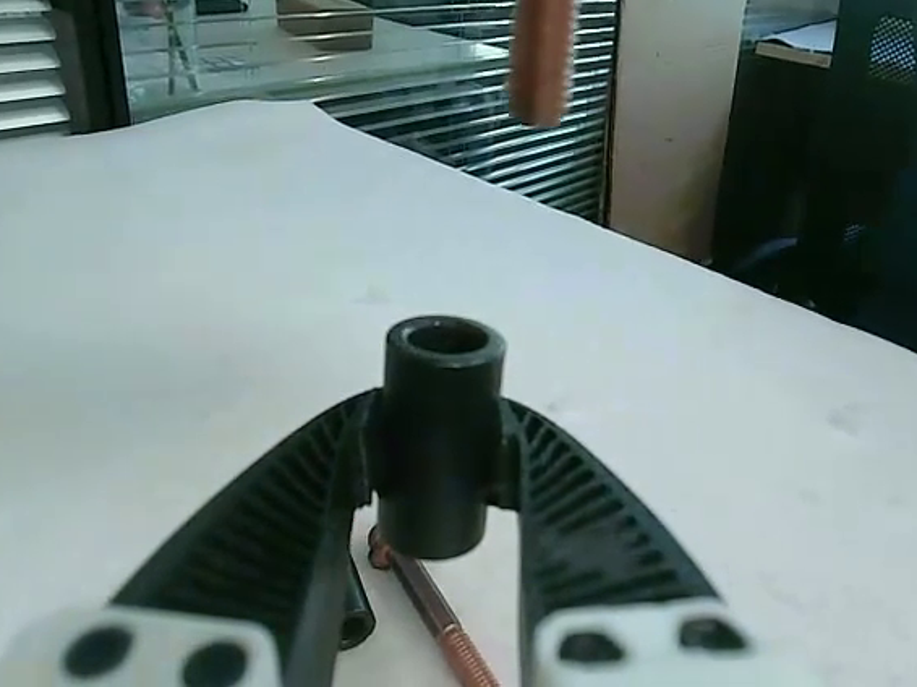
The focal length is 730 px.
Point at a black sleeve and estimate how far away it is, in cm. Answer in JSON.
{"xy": [444, 431], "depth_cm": 12.0}
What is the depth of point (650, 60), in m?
1.33
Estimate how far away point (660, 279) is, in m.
0.50
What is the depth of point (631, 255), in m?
0.53
